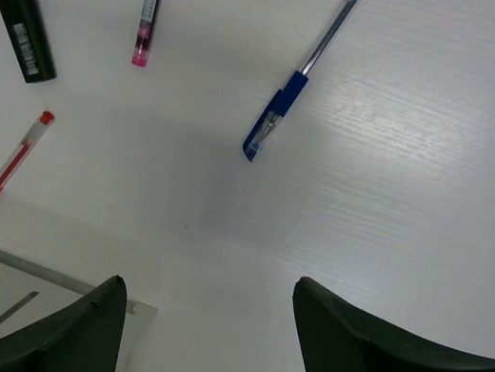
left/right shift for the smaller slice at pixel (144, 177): smaller slice not found
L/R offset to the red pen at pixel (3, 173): left 17.5 centimetres
